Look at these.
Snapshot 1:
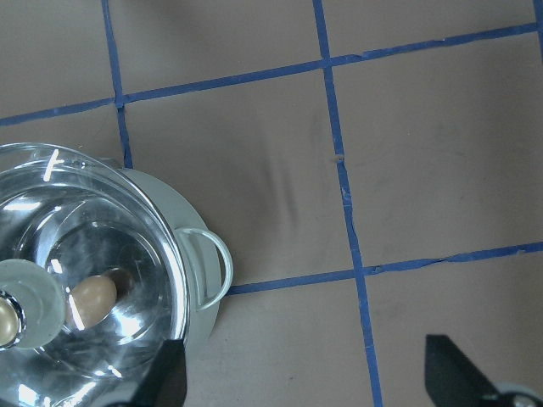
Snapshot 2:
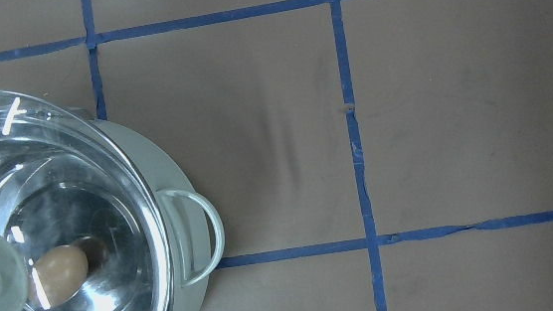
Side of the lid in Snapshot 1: left.
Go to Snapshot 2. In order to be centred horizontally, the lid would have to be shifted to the right.
